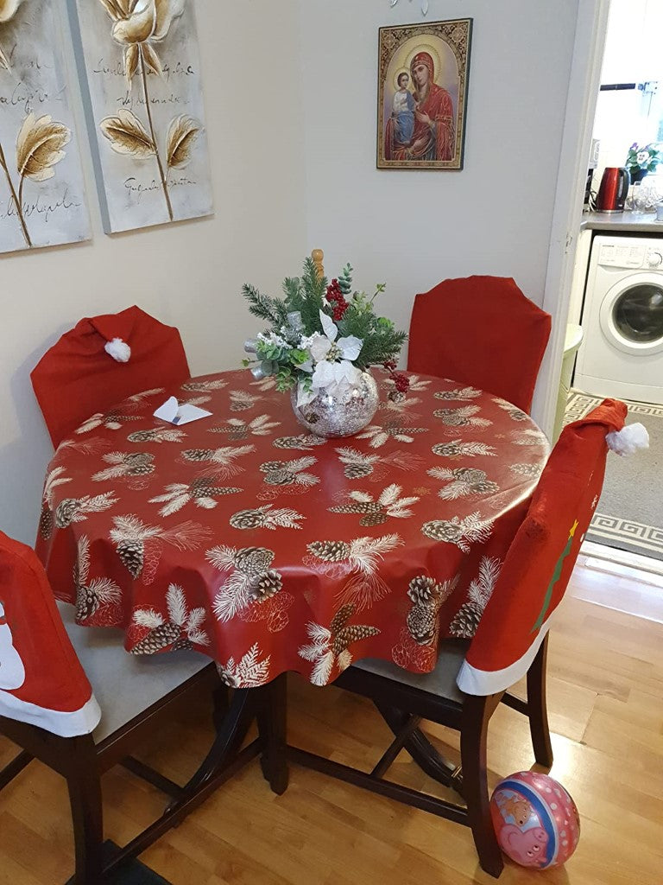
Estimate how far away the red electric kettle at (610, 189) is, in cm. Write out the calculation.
Opposite edges: (618, 167), (607, 212)
True size ≈ 27.8 cm
Size in pixels = √((618 − 607)² + (212 − 167)²) = 46 px
Focal length ≈ 670 px
Depth = focal length × true size / size in pixels = 670 × 27.8 / 46 = 404.9 cm
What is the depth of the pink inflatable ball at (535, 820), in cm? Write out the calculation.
Opposite edges: (534, 771), (534, 870)
True size ≈ 20.6 cm
Size in pixels = 870 − 771 = 99 px
Depth = focal length × true size / size in pixels = 670 × 20.6 / 99 = 139.4 cm
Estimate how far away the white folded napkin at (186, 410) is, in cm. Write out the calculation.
Opposite edges: (167, 399), (210, 416)
True size ≈ 12.0 cm
Size in pixels = √((210 − 167)² + (416 − 399)²) = 46 px
Depth = focal length × true size / size in pixels = 670 × 12.0 / 46 = 174.8 cm
